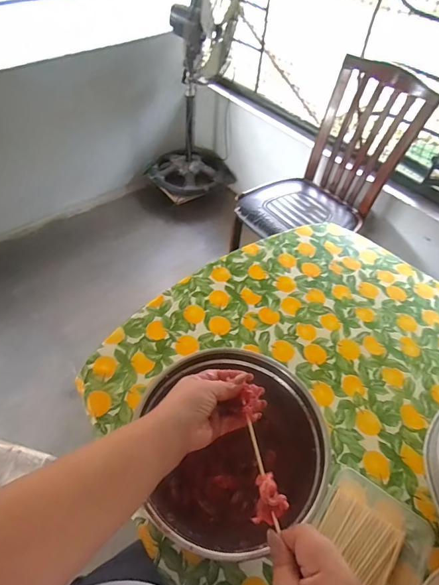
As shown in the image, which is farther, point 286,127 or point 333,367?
point 286,127

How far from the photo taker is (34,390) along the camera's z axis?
4.753 ft

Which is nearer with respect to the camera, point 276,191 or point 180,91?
point 276,191

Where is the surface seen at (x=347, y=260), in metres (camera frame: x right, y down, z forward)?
(0.330, -0.083, 0.954)

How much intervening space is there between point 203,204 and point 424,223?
111.3 centimetres

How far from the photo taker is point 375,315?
0.850m

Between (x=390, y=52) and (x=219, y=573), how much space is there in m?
1.650

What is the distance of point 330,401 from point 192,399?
1.295 feet

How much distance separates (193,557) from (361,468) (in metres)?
0.311

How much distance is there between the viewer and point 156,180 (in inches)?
82.58

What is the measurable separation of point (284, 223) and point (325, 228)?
1.414 ft

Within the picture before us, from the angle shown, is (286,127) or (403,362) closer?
(403,362)

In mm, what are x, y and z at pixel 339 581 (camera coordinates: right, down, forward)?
(103, 247, 317)

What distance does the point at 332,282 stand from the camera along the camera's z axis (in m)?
0.903

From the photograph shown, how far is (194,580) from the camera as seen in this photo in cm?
53.2

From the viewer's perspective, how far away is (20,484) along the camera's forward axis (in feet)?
1.099

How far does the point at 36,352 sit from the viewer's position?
5.009 ft

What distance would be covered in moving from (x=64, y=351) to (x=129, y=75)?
52.23 inches

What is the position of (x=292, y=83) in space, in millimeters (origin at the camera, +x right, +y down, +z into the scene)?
(340, -979, 1736)

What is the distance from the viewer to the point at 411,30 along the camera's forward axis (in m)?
1.285

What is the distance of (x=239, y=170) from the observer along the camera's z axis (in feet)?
7.075

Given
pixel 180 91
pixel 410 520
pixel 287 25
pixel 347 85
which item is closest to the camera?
pixel 410 520

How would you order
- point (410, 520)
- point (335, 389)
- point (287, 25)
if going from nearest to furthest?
point (410, 520)
point (335, 389)
point (287, 25)
